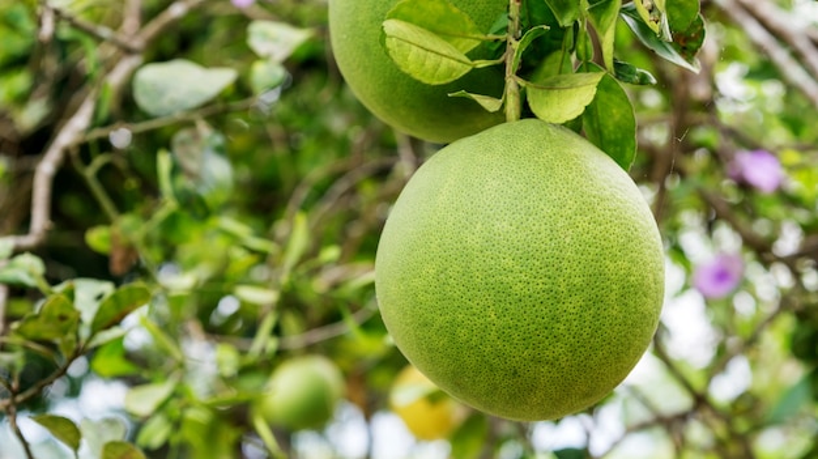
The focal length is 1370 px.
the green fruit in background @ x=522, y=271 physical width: 16.0 centimeters
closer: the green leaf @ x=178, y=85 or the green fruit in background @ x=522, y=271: the green fruit in background
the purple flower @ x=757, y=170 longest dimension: 5.5 centimeters
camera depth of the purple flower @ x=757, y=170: 137.4 centimeters
